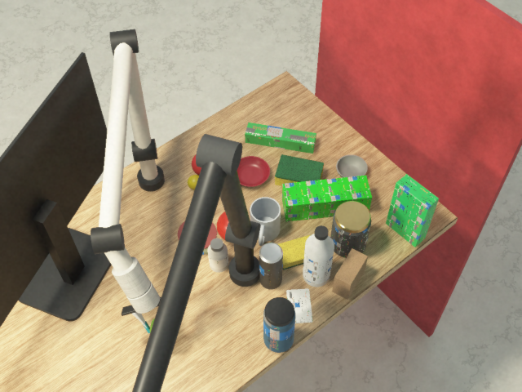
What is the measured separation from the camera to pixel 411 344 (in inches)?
100.29

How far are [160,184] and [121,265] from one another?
0.458 meters

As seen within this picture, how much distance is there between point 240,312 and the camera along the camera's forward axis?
63.65 inches

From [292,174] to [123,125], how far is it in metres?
0.507

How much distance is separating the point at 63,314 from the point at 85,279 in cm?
9.6

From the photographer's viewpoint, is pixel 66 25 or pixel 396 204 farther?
pixel 66 25

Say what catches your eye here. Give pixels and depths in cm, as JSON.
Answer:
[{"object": "sponge", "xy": [297, 170], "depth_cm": 180.2}, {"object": "mug", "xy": [266, 213], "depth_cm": 175.0}]

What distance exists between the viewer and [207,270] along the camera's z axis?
5.512 ft

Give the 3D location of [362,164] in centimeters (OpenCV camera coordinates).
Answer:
(26.8, -8.3, 183.9)

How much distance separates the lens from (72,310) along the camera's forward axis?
161.1 cm

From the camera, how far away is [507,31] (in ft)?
4.889

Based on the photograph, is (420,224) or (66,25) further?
(66,25)

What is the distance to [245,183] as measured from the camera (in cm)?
182.1

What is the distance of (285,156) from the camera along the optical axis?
5.999ft

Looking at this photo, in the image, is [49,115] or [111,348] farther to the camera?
[111,348]

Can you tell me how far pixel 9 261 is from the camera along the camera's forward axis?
4.601 ft

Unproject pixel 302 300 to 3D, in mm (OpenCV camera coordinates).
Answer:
(96, 243, 1632)

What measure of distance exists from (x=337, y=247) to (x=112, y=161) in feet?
1.913
